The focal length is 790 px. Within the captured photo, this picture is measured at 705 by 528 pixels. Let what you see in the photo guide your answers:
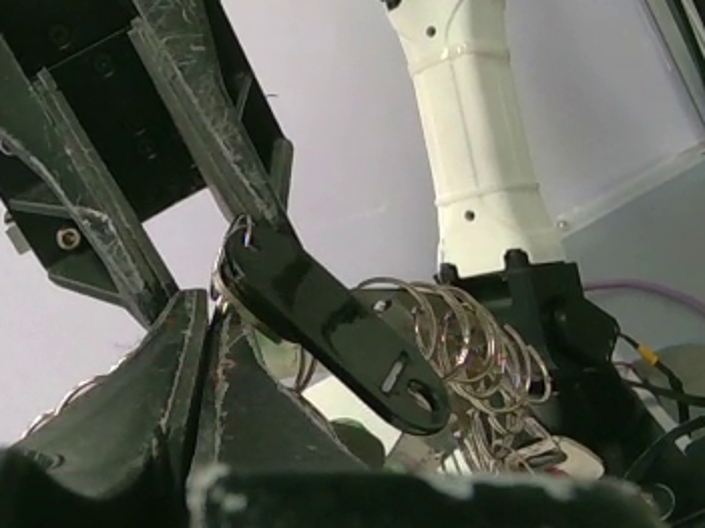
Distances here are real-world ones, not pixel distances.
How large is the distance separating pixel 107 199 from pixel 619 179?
2.335ft

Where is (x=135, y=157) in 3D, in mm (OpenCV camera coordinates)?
(-57, -28, 203)

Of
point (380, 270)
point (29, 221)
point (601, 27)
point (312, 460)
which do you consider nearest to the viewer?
point (312, 460)

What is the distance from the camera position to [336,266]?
828 millimetres

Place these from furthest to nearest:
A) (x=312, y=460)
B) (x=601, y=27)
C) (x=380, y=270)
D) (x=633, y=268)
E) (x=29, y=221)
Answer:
(x=380, y=270), (x=601, y=27), (x=633, y=268), (x=29, y=221), (x=312, y=460)

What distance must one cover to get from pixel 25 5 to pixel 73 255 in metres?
0.064

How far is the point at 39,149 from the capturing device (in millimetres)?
172

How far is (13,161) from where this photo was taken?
187 mm

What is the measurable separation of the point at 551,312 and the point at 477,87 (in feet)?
0.464

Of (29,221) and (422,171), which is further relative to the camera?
(422,171)

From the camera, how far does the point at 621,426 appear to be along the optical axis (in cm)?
53.7

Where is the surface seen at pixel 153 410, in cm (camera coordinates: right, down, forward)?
(-2.3, 1.7, 8.9)

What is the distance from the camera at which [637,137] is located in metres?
0.804

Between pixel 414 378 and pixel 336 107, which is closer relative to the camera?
pixel 414 378

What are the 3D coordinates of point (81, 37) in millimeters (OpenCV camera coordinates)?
(-68, -57, 188)

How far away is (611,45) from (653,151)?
0.116 m

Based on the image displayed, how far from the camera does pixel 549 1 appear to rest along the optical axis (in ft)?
2.436

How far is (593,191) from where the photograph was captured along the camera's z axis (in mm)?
818

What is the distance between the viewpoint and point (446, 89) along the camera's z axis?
0.499 metres

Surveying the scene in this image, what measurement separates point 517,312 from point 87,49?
0.342 meters

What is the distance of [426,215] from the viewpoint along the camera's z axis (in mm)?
817

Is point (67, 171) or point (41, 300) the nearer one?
point (67, 171)

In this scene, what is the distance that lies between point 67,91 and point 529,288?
0.340 meters
